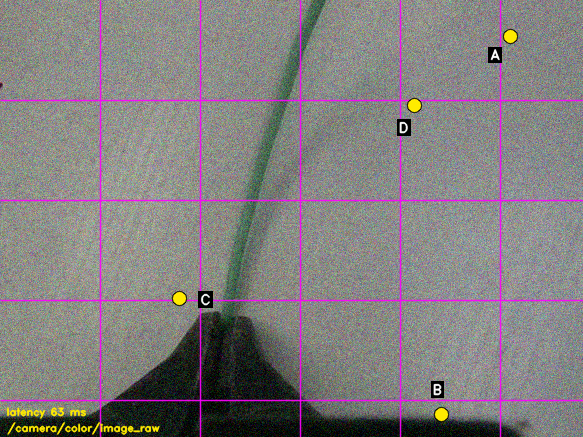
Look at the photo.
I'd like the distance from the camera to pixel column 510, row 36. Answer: 16.4 cm
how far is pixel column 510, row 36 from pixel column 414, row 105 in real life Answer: 3.4 cm
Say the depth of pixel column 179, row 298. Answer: 15.3 cm
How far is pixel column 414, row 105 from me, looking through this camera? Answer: 16.1 cm
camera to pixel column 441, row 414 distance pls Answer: 14.3 cm
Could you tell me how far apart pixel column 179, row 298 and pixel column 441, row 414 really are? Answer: 7.8 cm
